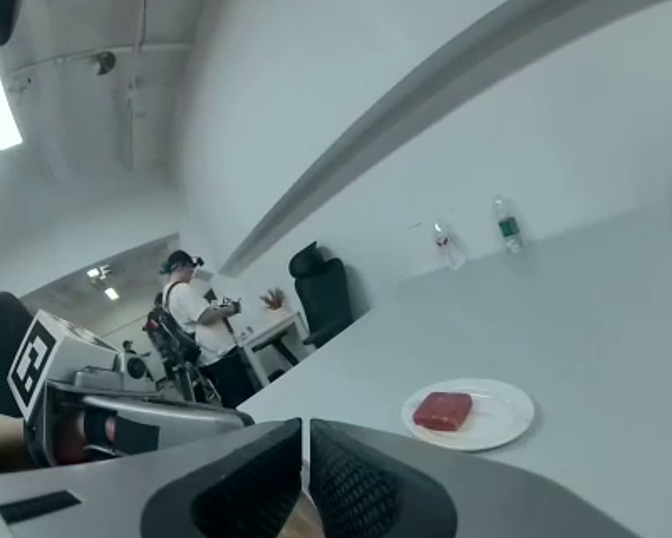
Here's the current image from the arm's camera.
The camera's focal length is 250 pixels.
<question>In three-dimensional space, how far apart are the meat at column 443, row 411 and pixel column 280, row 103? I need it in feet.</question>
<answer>5.0 feet</answer>
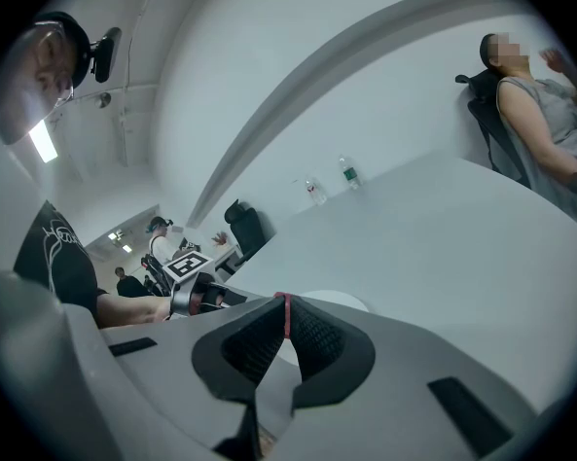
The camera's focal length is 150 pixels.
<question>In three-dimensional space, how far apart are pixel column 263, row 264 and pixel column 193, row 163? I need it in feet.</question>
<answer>4.8 feet</answer>
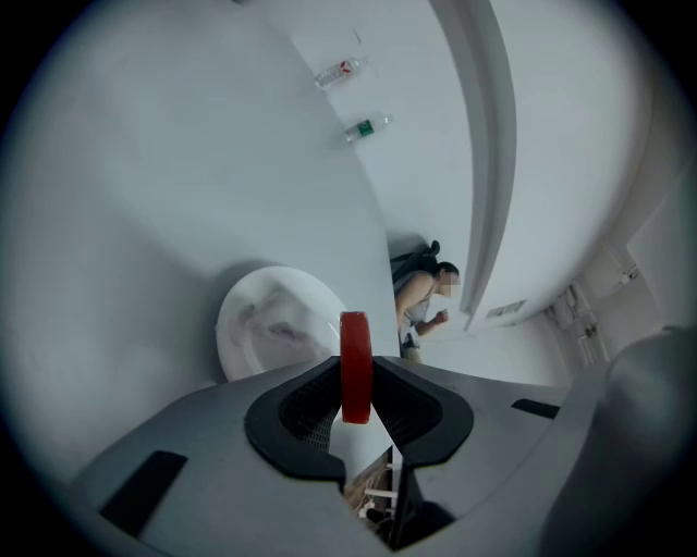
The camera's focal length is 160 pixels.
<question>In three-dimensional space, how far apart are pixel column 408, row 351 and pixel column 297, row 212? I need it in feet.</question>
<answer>2.4 feet</answer>
